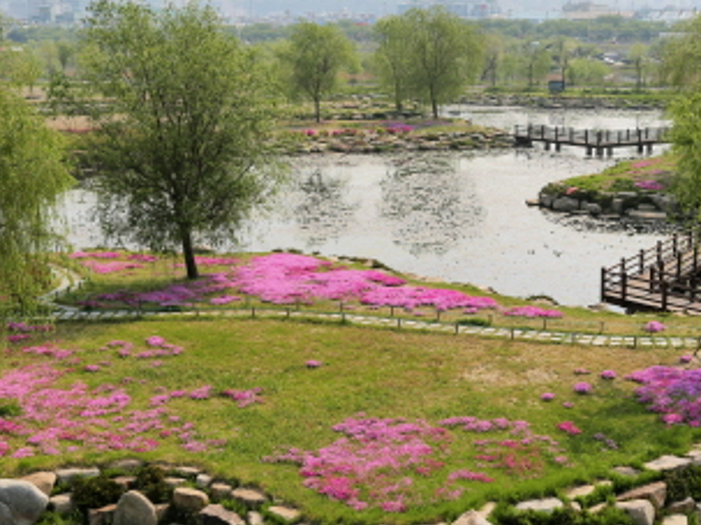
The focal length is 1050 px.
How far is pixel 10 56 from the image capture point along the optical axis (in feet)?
119

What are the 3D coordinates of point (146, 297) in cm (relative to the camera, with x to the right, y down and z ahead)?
(-890, 157, 4684)

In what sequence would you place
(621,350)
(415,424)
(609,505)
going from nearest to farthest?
(609,505) < (415,424) < (621,350)

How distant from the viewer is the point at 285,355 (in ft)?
126

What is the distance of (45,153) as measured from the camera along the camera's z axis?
1401 inches

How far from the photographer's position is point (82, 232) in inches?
2956

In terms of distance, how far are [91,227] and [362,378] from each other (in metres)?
46.0

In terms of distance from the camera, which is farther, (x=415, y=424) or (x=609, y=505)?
(x=415, y=424)

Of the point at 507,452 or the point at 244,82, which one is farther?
the point at 244,82

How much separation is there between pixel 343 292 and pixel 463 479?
67.2 ft

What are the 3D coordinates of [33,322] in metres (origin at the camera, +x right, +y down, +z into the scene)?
(-12.44, 2.42, 42.17)

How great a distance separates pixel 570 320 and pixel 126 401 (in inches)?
727

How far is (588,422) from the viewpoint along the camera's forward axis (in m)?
31.5

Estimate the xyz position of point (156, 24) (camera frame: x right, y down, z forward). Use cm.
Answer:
(-894, -1096, 5030)

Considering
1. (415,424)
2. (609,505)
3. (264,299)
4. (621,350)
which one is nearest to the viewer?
(609,505)

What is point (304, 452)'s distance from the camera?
30.0 metres

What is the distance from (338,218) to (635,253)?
23271mm

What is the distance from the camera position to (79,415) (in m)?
33.3

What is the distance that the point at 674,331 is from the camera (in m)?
40.7

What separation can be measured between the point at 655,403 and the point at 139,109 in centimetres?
2735

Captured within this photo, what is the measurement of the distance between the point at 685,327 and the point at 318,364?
602 inches

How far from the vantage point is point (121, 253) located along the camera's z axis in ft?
192
